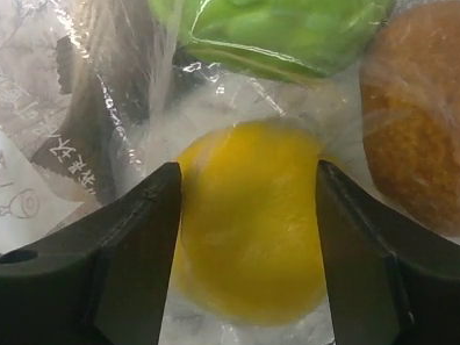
Operator: If this image were projected onto a see-through screen, is the brown fruit at (450, 128) on the left or right for viewers on the projector's side?
Robot: right
Operator: With the camera looking straight north, which compass direction, east or west, leads from the yellow fruit at (248, 256) toward the brown fruit at (450, 128)?
Robot: east
